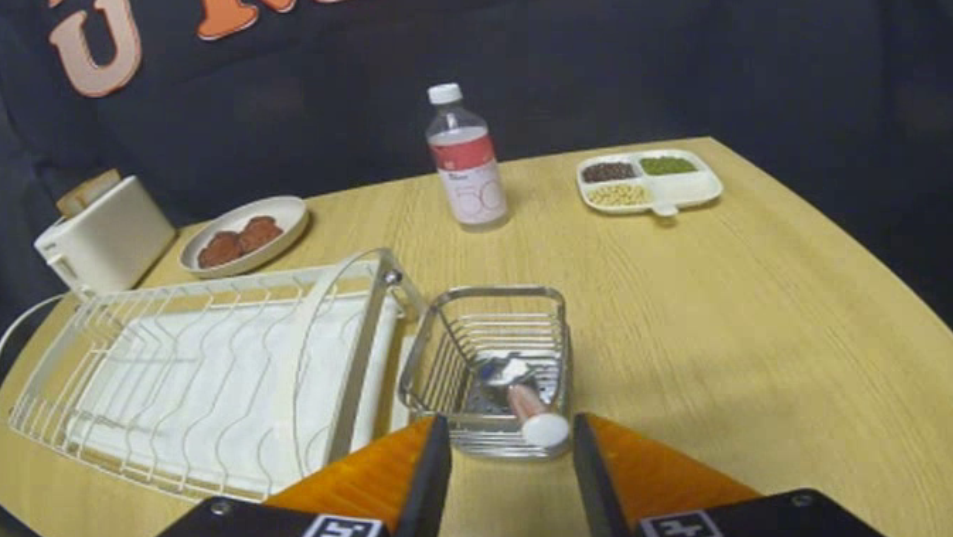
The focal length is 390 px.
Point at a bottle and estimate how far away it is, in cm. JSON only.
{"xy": [466, 159], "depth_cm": 39.5}
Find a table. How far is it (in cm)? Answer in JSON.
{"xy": [780, 362], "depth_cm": 22.3}
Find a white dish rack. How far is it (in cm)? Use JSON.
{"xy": [213, 374], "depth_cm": 28.8}
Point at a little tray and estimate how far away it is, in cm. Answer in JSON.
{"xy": [650, 182], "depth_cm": 45.4}
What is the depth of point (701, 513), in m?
0.065
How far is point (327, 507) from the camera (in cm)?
7.9
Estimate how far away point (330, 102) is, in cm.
53.0
